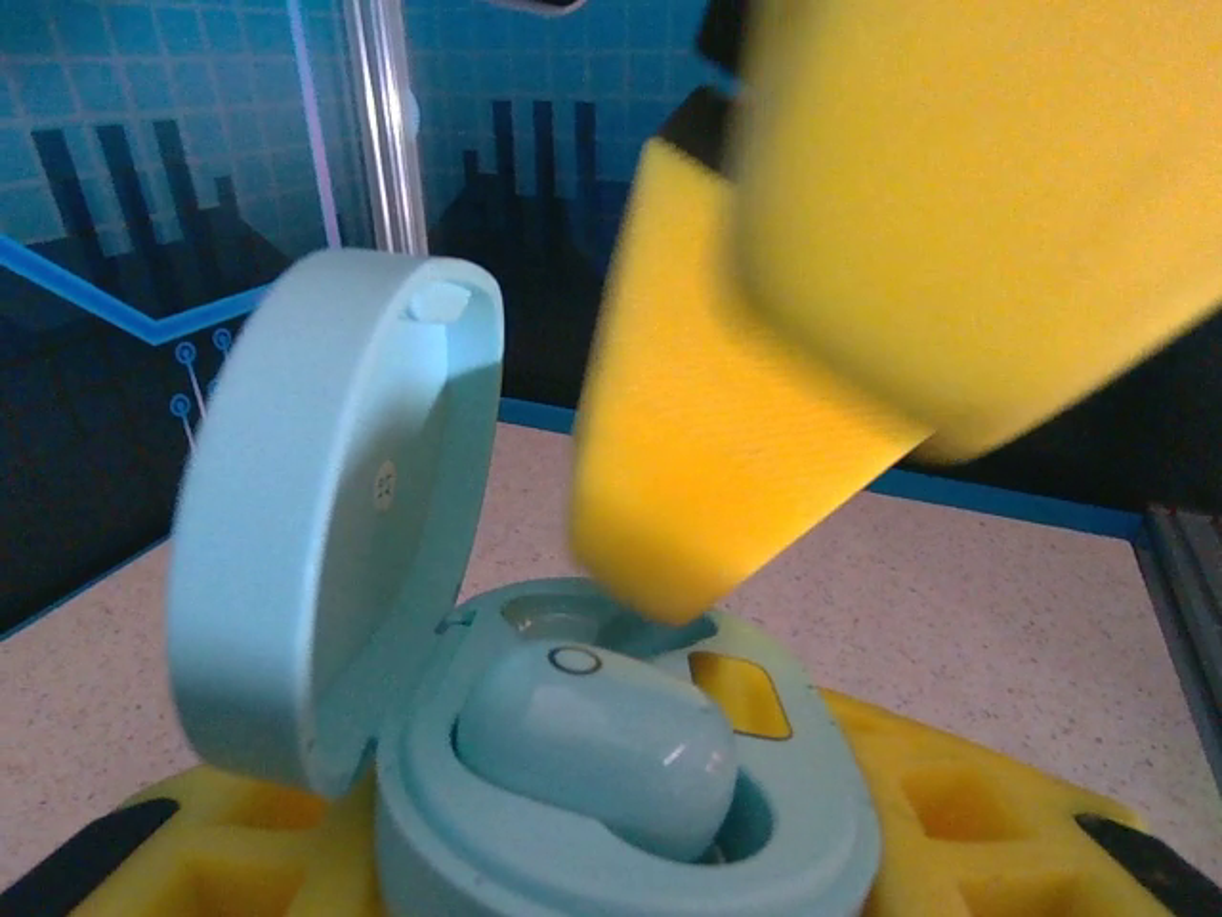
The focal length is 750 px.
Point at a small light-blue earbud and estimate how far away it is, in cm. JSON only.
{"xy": [579, 726], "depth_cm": 5.3}
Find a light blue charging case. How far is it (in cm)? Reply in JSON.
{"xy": [281, 610], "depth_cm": 4.3}
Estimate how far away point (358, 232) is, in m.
0.74
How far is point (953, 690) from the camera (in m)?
0.44
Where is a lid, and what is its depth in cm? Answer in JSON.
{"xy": [294, 545], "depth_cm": 4.2}
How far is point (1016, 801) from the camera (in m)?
0.06
